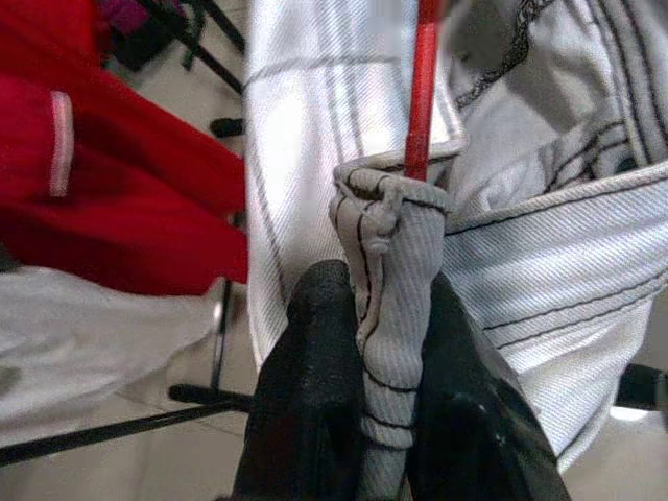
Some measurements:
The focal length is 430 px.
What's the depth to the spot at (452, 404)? Around 5.4 centimeters.
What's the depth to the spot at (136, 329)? Around 59.3 centimeters.
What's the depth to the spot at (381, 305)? Around 6.2 centimeters.
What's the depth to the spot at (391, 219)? Around 5.8 centimeters.
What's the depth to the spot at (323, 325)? Around 6.6 centimeters.
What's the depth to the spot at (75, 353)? Around 54.7 centimeters.
